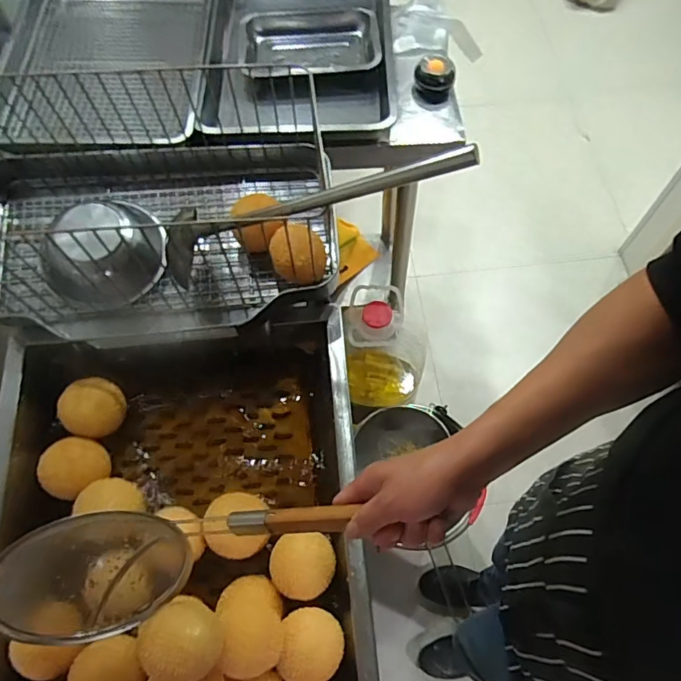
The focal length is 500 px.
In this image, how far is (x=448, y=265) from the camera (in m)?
1.70

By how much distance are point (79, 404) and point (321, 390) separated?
1.126 feet

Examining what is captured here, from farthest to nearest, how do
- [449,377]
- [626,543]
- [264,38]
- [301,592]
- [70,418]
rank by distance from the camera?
[449,377]
[264,38]
[70,418]
[301,592]
[626,543]

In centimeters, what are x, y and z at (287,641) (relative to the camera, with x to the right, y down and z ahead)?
(-6.2, 35.2, 55.7)

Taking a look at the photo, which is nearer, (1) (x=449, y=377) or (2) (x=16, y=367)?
(2) (x=16, y=367)

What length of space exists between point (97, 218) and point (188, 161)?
17.4 centimetres

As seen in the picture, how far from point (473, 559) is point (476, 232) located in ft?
3.56

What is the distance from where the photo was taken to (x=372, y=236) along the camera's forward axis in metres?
1.54

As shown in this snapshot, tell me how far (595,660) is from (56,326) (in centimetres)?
76.4

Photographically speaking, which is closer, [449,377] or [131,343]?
[131,343]

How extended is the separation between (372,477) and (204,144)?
62.6 centimetres

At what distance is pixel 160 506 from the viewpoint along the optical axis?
686mm

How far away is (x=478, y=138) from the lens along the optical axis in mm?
2056

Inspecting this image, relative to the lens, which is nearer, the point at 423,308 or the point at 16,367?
the point at 16,367

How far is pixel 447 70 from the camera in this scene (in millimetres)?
939

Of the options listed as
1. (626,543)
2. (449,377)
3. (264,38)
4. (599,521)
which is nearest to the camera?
(626,543)

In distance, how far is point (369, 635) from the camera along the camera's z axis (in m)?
0.58

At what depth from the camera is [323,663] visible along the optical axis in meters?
0.55

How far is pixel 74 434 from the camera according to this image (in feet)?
2.39

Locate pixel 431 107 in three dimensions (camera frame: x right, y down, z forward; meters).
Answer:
(0.166, -0.410, 0.942)

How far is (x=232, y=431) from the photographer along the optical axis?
0.77m

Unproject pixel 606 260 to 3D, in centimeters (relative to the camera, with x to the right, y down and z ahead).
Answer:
(91.6, -26.8, 170.1)

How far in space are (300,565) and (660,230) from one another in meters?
1.53
